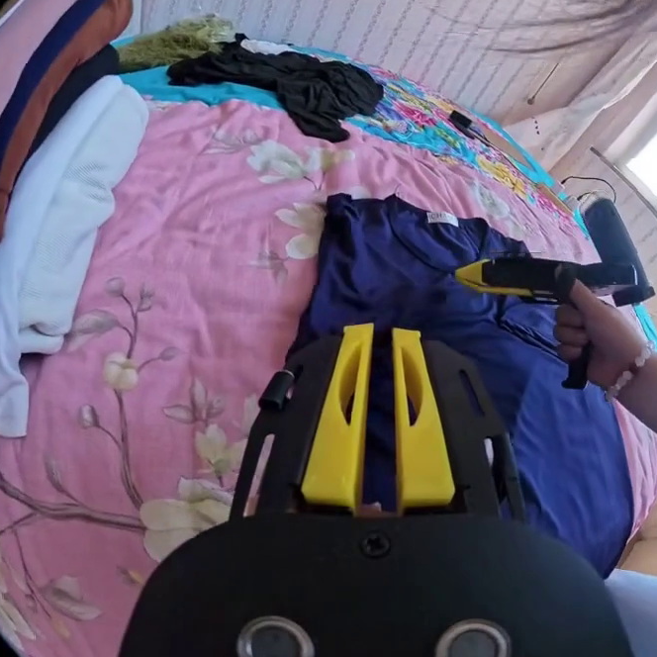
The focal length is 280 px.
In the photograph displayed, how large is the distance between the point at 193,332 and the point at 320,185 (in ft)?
0.803

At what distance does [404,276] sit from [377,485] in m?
0.214

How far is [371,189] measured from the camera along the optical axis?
0.352 m

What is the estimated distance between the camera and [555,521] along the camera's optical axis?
17.6 cm

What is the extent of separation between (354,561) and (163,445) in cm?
15.5

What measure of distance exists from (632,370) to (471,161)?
68.6 centimetres

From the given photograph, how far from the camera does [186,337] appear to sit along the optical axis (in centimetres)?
19.4

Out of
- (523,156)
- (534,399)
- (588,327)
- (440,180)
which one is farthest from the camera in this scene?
(523,156)

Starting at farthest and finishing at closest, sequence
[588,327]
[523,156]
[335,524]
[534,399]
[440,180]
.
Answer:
[523,156], [440,180], [534,399], [588,327], [335,524]

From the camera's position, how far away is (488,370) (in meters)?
0.255

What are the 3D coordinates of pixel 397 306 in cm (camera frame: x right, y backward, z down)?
(6.8, -27.3, -2.2)

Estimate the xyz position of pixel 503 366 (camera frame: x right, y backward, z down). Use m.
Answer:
(0.187, -0.260, 0.042)

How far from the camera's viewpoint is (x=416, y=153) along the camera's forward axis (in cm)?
50.1

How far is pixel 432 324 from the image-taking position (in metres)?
0.274

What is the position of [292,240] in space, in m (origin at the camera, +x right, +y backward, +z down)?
(-0.038, -0.272, -0.086)

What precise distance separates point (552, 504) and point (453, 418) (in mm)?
264

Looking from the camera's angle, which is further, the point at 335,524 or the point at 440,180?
the point at 440,180

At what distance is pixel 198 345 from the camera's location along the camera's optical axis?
193 millimetres

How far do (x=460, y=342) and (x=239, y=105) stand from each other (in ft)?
1.710

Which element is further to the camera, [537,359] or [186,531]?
[537,359]

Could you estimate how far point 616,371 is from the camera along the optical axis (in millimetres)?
146

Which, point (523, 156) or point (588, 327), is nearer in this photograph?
point (588, 327)

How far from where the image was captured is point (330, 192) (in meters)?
0.332
